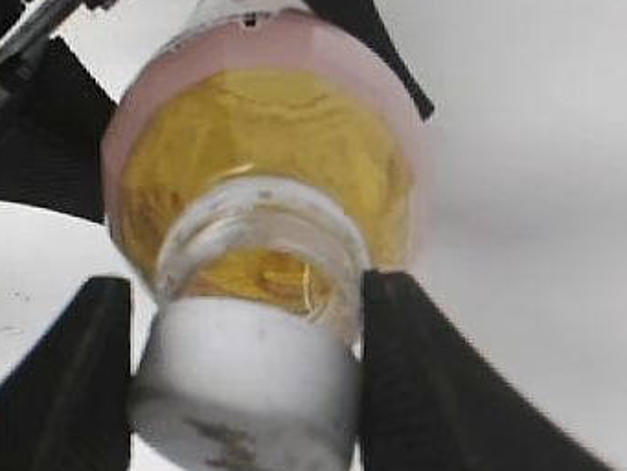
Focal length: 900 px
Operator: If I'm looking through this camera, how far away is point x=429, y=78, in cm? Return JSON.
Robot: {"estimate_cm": 37.3}
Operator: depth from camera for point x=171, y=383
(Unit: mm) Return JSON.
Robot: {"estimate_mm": 104}
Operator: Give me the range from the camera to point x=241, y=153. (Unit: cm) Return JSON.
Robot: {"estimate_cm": 13.2}
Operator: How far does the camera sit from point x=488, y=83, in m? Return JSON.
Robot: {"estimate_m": 0.373}
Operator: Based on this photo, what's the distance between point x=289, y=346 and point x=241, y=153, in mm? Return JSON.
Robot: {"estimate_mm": 38}
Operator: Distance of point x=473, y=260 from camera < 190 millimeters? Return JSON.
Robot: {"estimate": false}
